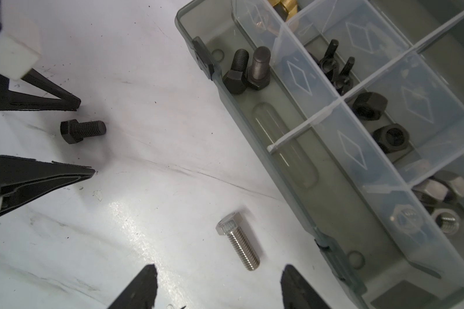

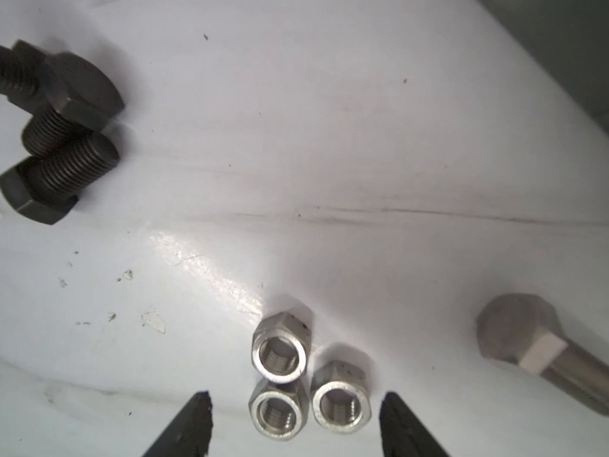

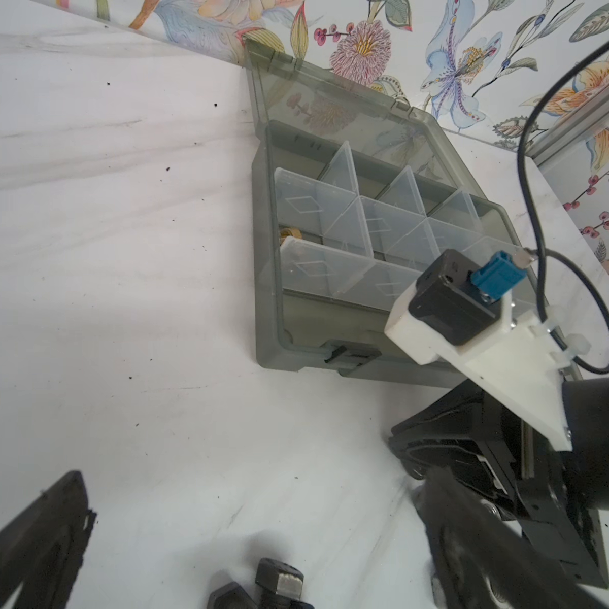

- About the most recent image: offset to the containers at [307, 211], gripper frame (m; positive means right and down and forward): (+0.040, -0.022, +0.212)
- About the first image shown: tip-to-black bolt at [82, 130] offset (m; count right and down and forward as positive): (-0.151, -0.028, +0.145)
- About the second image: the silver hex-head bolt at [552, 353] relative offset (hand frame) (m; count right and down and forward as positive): (+0.079, -0.021, +0.005)
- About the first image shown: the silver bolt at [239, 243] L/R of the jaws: right
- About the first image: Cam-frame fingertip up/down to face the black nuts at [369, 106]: up
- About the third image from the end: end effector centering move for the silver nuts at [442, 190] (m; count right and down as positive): (+0.181, -0.003)
